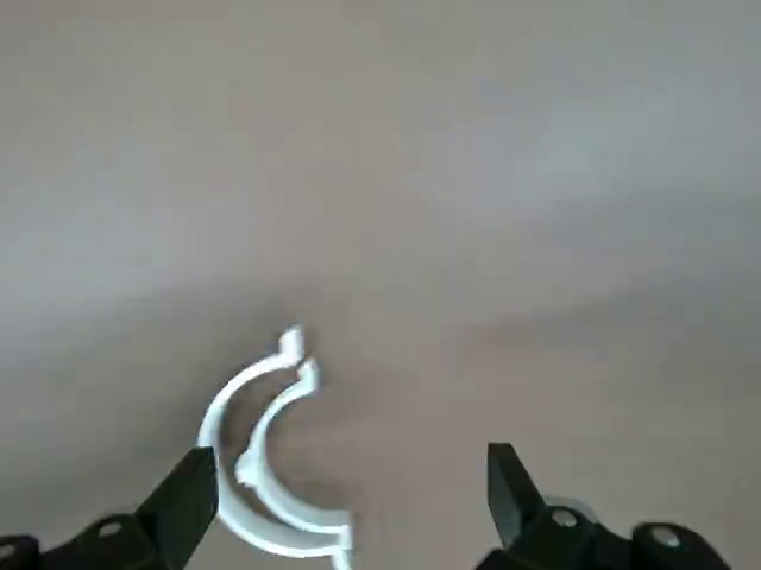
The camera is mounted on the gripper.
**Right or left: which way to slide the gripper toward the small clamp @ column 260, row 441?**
Left.

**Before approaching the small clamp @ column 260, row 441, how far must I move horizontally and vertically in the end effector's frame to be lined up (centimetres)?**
Move the gripper 9.4 centimetres left and 10.2 centimetres down.

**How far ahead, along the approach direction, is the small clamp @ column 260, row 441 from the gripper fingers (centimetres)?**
22.0 centimetres in the pointing direction.

